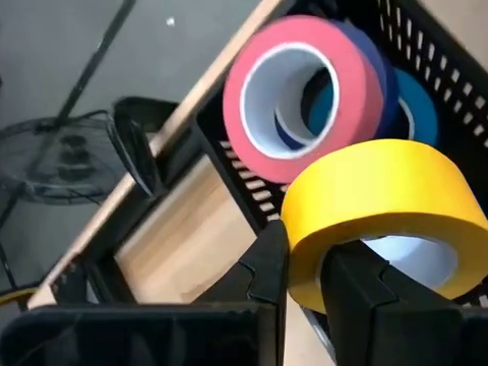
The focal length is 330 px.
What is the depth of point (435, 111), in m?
0.142
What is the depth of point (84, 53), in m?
1.765
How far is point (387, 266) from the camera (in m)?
0.074
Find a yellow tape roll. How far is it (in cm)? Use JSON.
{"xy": [384, 188], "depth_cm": 7.7}
